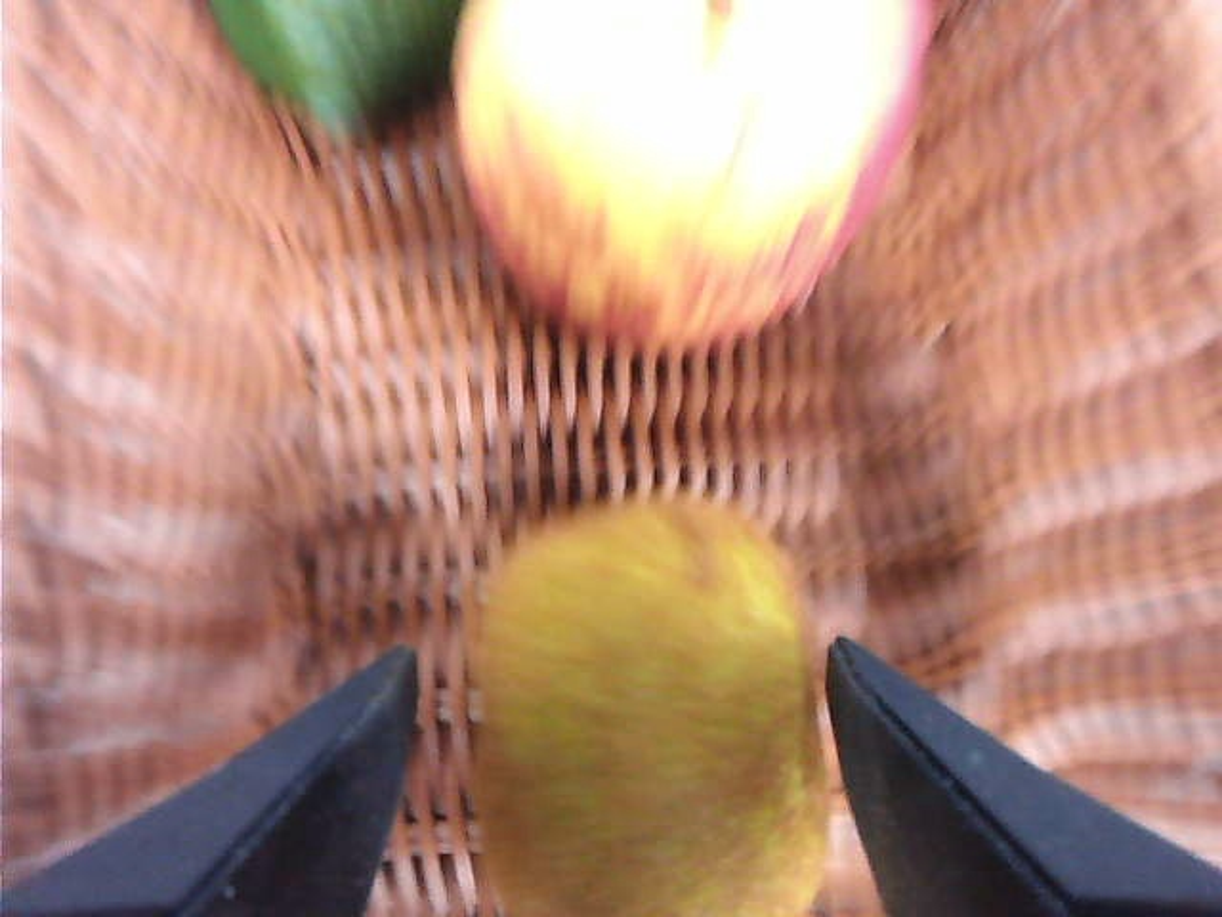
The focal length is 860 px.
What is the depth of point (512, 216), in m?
0.133
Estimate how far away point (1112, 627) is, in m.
0.148
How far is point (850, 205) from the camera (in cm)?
12.8
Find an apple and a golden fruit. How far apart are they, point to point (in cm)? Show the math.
Apple: at (688, 155), depth ≈ 11.7 cm
Golden fruit: at (650, 709), depth ≈ 11.7 cm
Offset across the image ≈ 7.5 cm
Depth offset = 11.7 - 11.7 = 0.0 cm
Straight-line distance = √(offset across the image² + depth offset²) = √(7.5² + 0.0²) = 7.5 cm
